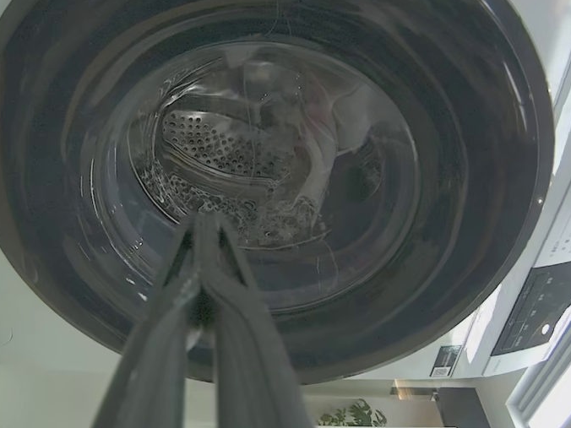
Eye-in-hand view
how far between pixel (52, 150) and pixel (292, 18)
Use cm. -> I'd say 21.2 centimeters.
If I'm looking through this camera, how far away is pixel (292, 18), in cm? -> 26.5 centimeters from the camera.
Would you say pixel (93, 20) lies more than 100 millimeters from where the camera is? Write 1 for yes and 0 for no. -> 1
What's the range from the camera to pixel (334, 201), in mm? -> Close to 417 millimeters.
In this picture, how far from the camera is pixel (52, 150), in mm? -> That's 308 millimeters.
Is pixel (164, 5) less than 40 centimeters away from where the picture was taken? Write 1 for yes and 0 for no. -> 1
